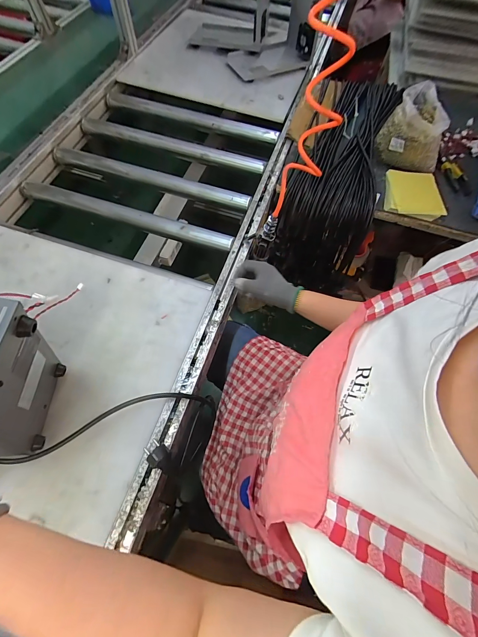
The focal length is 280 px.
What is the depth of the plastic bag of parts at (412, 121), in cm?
78.7
